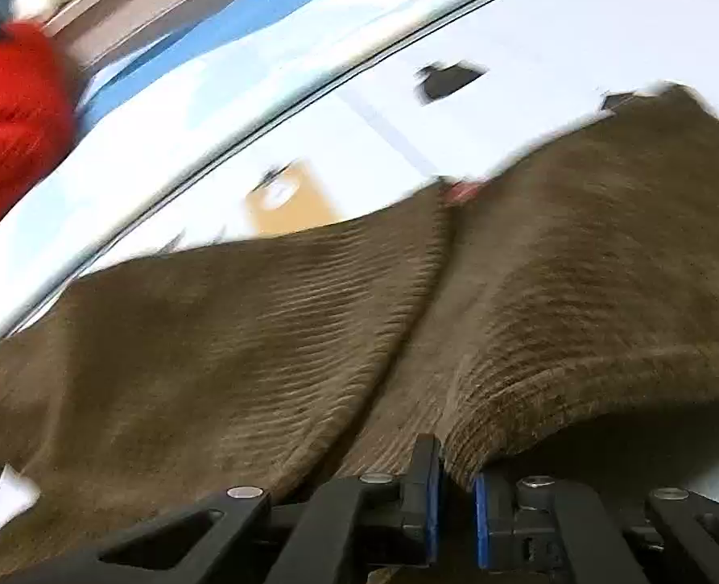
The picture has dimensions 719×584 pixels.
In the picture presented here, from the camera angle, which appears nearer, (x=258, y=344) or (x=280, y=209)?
(x=258, y=344)

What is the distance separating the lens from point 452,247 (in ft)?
0.885

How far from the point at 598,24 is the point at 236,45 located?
52.6cm

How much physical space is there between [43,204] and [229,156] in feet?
1.128

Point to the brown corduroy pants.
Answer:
(610, 285)

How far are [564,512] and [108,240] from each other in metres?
0.603

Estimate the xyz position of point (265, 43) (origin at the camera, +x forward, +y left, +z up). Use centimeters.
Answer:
(76.1, 13.6, 33.3)

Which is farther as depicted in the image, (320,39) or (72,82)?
(72,82)

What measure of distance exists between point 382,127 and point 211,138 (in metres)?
0.223

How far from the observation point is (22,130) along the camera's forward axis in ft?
2.417

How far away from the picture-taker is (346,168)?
1.566 ft

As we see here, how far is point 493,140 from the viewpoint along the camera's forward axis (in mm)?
417

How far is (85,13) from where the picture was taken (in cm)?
110.9

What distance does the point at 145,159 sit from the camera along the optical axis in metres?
0.686

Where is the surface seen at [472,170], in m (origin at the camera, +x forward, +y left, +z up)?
(0.406, -0.076, 0.085)

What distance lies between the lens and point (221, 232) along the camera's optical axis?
0.502 m

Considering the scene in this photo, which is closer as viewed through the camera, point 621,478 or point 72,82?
point 621,478

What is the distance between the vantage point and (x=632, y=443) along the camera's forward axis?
0.204 metres
